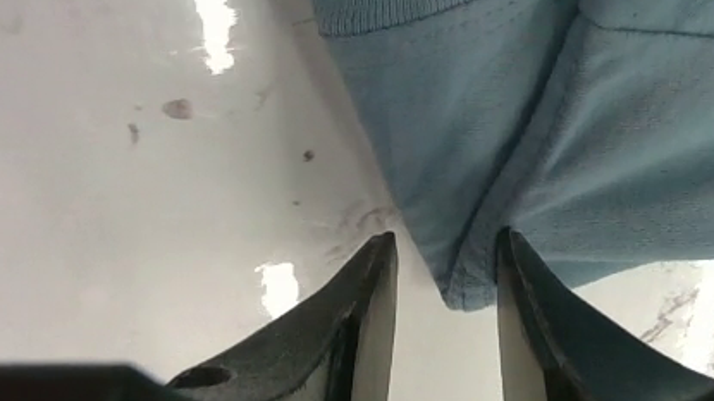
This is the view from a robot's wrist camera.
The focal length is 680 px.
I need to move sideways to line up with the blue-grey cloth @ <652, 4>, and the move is 0.04 m right.
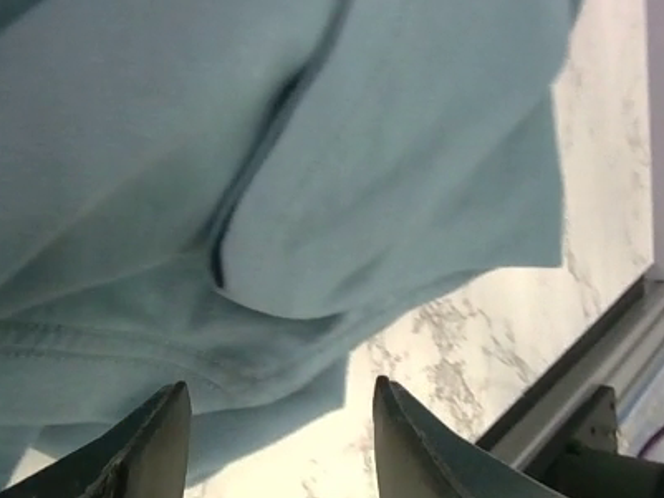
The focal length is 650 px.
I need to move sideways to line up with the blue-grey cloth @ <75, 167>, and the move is 0.04 m left.
